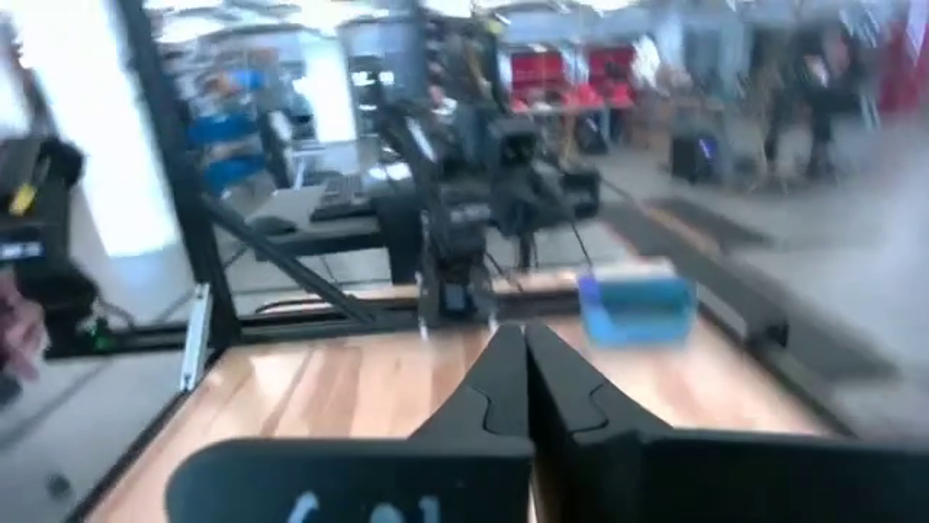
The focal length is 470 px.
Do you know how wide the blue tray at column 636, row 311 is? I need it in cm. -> 15.9 centimetres.
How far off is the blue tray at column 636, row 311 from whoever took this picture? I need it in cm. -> 74.3 centimetres.
